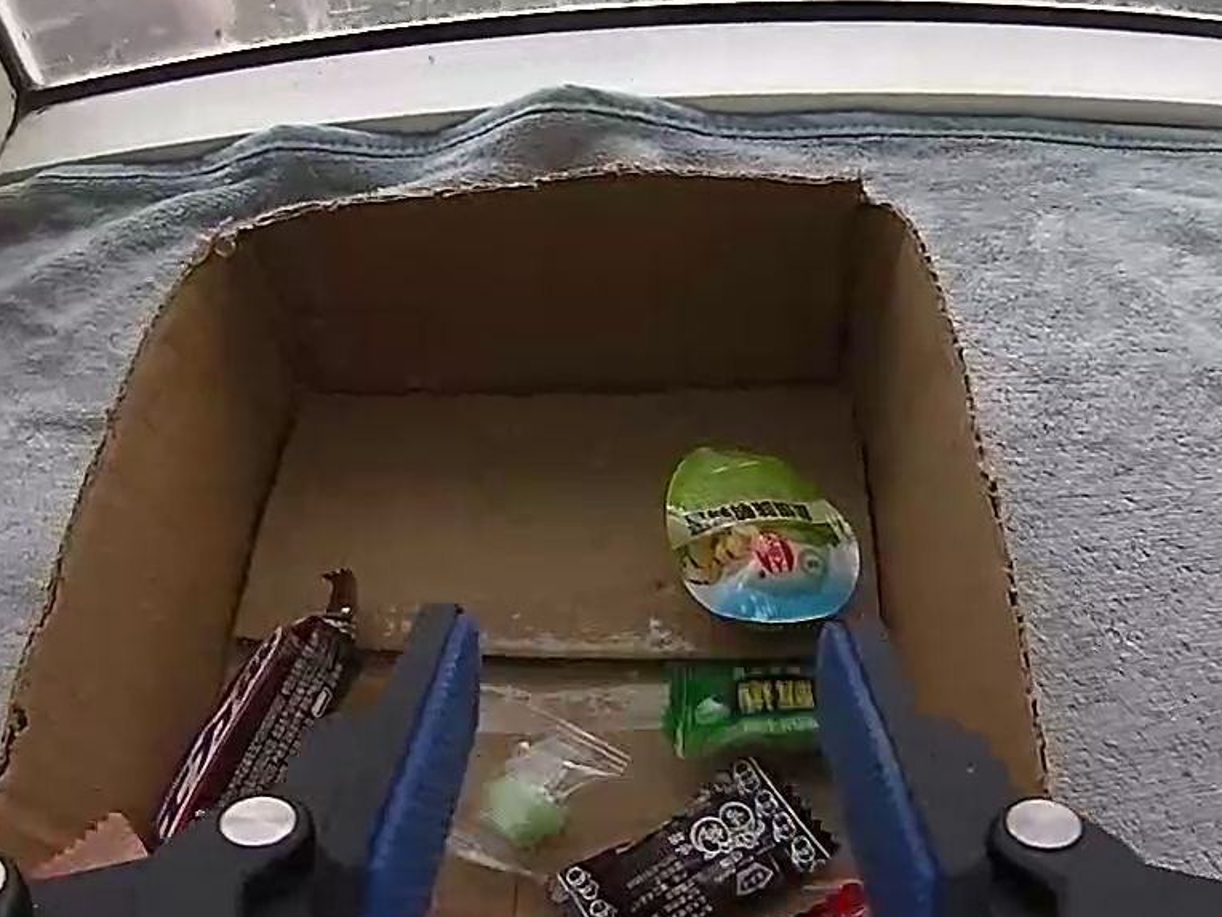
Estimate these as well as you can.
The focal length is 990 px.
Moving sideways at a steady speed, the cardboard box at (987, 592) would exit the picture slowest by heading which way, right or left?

left

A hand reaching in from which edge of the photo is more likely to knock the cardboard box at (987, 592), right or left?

right

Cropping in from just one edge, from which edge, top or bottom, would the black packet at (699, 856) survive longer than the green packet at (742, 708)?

top

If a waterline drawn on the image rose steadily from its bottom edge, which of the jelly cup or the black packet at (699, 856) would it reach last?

the jelly cup

